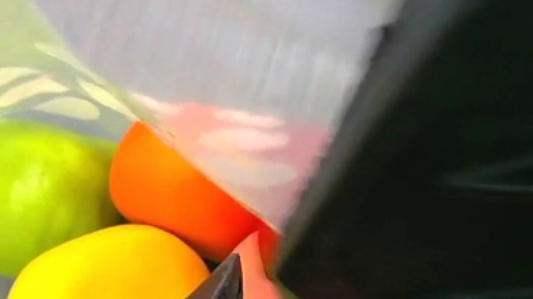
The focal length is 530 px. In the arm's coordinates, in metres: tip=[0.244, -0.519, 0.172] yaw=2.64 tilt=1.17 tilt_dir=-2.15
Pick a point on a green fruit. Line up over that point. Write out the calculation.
Green fruit: pixel (27, 187)
Spot straight below the gripper: (309, 269)
Gap right in the image ≈ -0.104 m
Gap up in the image ≈ 0.044 m
Image right, in the arm's axes = (cos(yaw), sin(yaw)) = (cos(2.64), sin(2.64)) = (-0.877, 0.481)
Image up, in the arm's axes = (-sin(yaw), cos(yaw)) = (-0.481, -0.877)
Move = gap right × image right + gap up × image up = -0.104 × (-0.877, 0.481) + 0.044 × (-0.481, -0.877) = (0.070, -0.089) m
Goal = tip + move = (0.244, -0.519) + (0.070, -0.089) = (0.314, -0.608) m
Distance to move = √(0.070² + (-0.089)²) = 0.113 m
Lined up already (within 0.02 m)? 0.113 ≥ 0.02, so no
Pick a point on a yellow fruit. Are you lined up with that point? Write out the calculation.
Yellow fruit: pixel (99, 286)
Spot straight below the gripper: (309, 269)
Gap right in the image ≈ -0.067 m
Gap up in the image ≈ 0.001 m
Image right, in the arm's axes = (cos(yaw), sin(yaw)) = (cos(2.64), sin(2.64)) = (-0.877, 0.481)
Image up, in the arm's axes = (-sin(yaw), cos(yaw)) = (-0.481, -0.877)
Move = gap right × image right + gap up × image up = -0.067 × (-0.877, 0.481) + 0.001 × (-0.481, -0.877) = (0.058, -0.033) m
Goal = tip + move = (0.244, -0.519) + (0.058, -0.033) = (0.302, -0.552) m
Distance to move = √(0.058² + (-0.033)²) = 0.067 m
Lined up (within 0.02 m)? 0.067 ≥ 0.02, so no
